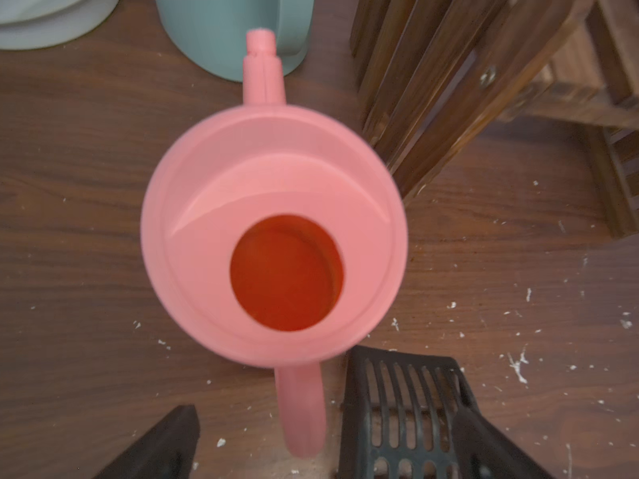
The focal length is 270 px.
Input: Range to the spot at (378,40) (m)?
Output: Looks like 0.226 metres.
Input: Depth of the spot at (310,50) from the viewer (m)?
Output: Close to 0.299 metres.
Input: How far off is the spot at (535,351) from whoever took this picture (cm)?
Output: The camera is 25.3 centimetres from the spot at (535,351).
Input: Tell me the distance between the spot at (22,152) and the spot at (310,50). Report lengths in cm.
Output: Looks like 26.1 centimetres.
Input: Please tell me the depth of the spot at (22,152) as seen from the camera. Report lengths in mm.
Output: Somewhere near 202 millimetres.
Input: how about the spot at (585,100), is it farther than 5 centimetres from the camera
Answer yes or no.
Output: Yes.
